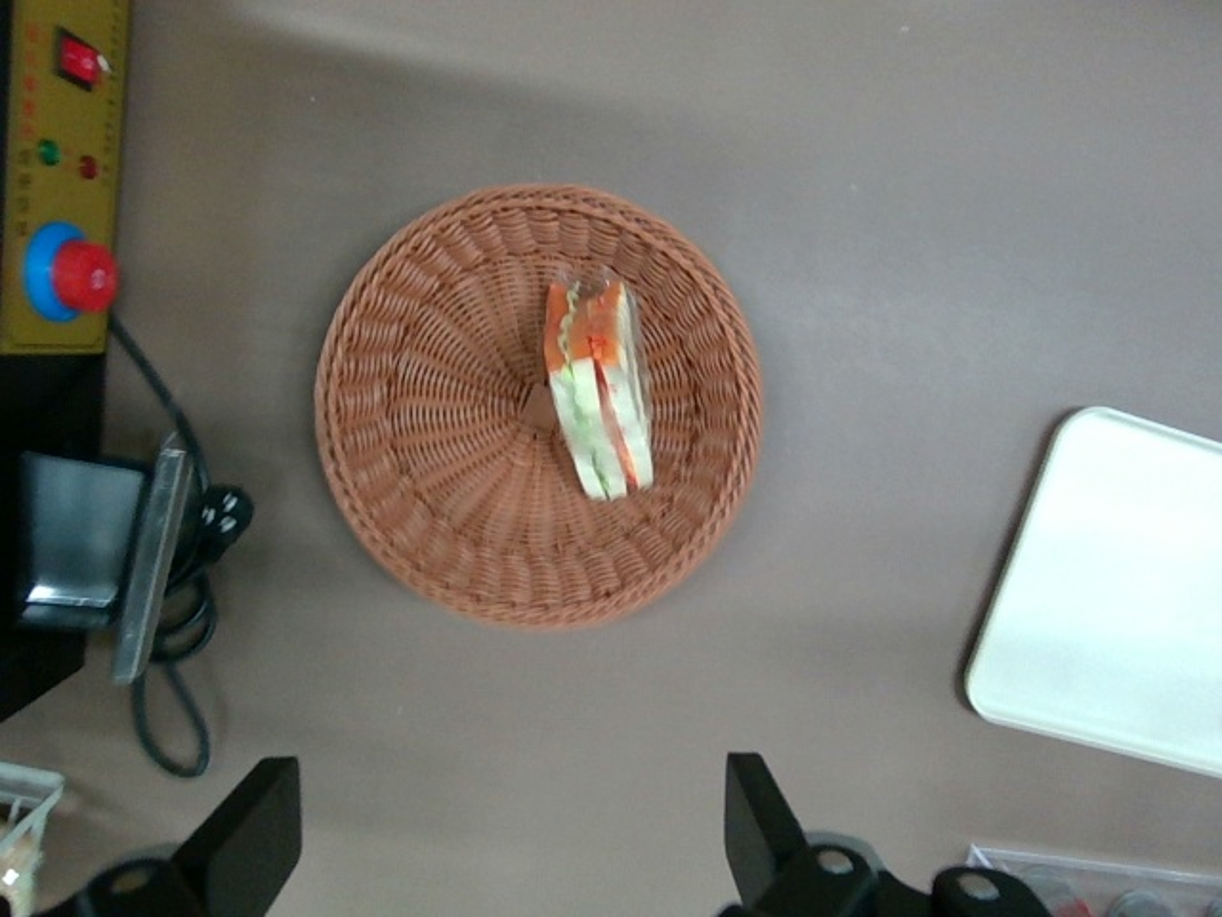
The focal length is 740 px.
Q1. Which side of the sandwich, right or left from the camera's view, can a gripper come in from sideways with no risk of bumping the red button at pixel x=88, y=169?
A1. Right.

Q2. For someone opposite the camera, to bring the red button at pixel x=88, y=169 closer to the sandwich, should I say move it to your left or right?
A2. Left.

Q3. Someone facing the camera is told to glance toward the round reddish-brown basket at pixel x=419, y=440. With 12 o'clock straight ahead, should they glance nearer 3 o'clock or 9 o'clock?
A3. 3 o'clock.

